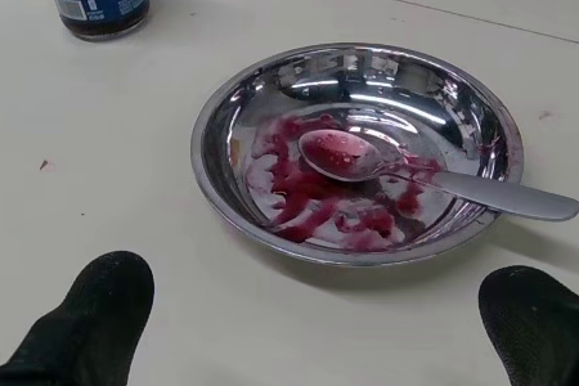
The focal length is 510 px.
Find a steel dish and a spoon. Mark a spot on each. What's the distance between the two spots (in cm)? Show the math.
Steel dish: at (247, 101), depth ≈ 25.3 cm
Spoon: at (439, 180), depth ≈ 20.8 cm
Gap in the image plane ≈ 9.3 cm
Depth gap = 25.3 - 20.8 = 4.5 cm
Total distance = sqrt(gap in the image plane^2 + depth gap^2) = sqrt(9.3^2 + 4.5^2) = 10.3 cm
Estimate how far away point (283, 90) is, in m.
0.261
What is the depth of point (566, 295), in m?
0.083
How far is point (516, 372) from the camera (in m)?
0.089
